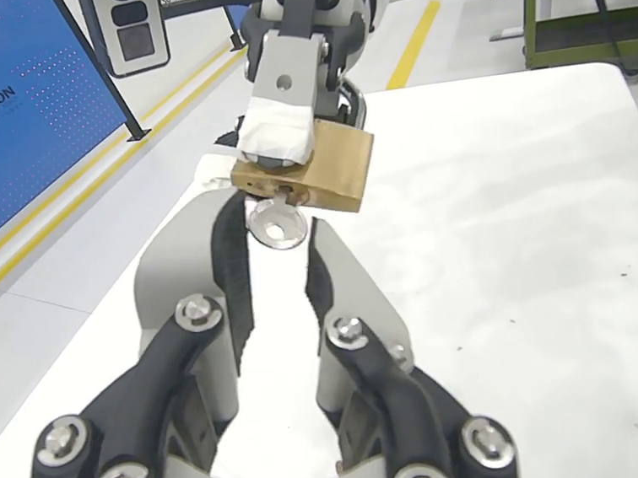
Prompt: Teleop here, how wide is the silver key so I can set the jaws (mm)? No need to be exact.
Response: 18 millimeters.

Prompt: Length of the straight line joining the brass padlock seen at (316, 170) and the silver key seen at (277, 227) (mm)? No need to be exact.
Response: 22 millimeters.

